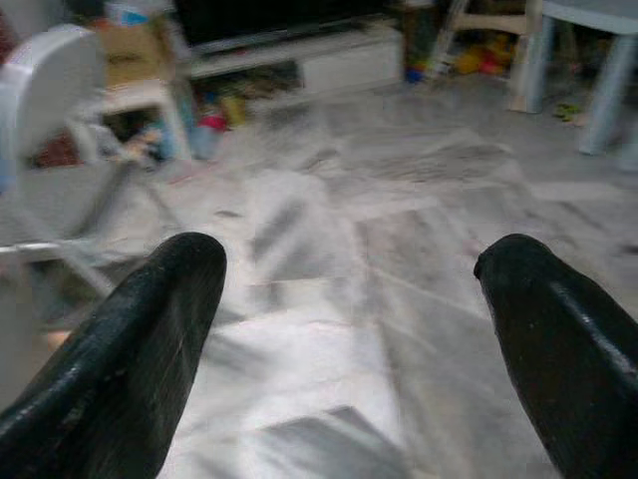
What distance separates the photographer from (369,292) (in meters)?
1.106

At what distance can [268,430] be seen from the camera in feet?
2.817

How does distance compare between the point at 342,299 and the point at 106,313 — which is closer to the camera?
the point at 106,313

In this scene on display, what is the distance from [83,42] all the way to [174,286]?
1014 millimetres

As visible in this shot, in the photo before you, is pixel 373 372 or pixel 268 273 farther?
pixel 268 273

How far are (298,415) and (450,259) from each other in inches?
23.57

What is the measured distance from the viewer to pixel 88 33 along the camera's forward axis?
0.880 m

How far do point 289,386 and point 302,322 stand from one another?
0.181m

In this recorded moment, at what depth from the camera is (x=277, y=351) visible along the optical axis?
100.3cm

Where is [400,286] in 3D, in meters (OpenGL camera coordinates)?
(0.228, -0.140, -1.107)

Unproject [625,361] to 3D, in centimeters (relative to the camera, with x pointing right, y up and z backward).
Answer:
(4.5, -1.8, -5.8)

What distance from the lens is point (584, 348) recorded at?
64 mm

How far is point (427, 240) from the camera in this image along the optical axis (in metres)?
1.228

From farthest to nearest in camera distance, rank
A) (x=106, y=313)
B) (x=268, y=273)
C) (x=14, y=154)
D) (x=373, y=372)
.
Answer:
(x=268, y=273) > (x=373, y=372) > (x=14, y=154) > (x=106, y=313)

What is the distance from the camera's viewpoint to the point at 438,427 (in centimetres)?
82.3

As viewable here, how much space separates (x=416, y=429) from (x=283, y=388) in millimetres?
303

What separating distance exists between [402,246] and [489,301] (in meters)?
1.150

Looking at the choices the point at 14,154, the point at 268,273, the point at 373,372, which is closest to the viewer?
the point at 14,154

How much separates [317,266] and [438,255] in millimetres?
358

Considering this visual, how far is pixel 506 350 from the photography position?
3.53 inches

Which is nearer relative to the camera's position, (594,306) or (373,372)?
(594,306)

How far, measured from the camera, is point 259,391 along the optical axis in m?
0.926

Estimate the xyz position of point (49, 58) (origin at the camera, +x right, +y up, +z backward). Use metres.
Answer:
(-0.490, 0.325, -0.731)
